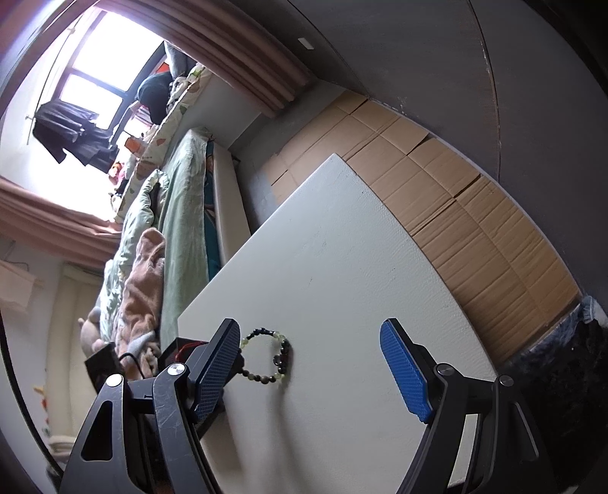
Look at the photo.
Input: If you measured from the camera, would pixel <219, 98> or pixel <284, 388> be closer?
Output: pixel <284, 388>
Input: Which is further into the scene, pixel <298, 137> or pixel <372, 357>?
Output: pixel <298, 137>
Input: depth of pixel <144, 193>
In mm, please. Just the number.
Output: 822
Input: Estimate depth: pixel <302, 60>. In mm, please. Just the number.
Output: 1118
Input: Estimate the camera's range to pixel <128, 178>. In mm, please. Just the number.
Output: 1664
